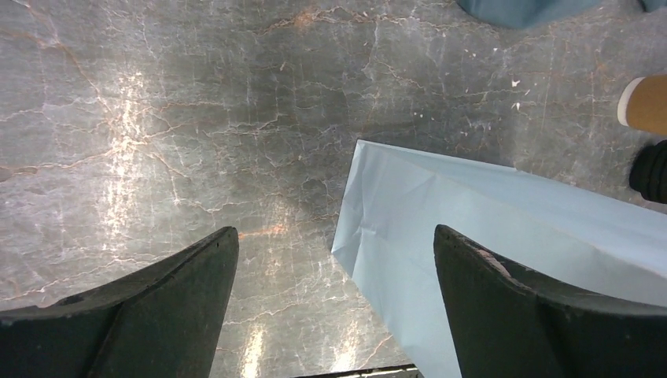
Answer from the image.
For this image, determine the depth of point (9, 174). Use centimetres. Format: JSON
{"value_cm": 21.0}

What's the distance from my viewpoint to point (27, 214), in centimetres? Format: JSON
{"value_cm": 22.0}

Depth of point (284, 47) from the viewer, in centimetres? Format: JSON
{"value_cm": 25.1}

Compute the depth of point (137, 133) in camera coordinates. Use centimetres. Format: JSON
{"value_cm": 23.1}

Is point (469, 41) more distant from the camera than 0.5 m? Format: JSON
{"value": false}

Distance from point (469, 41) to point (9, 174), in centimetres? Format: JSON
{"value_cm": 36.5}

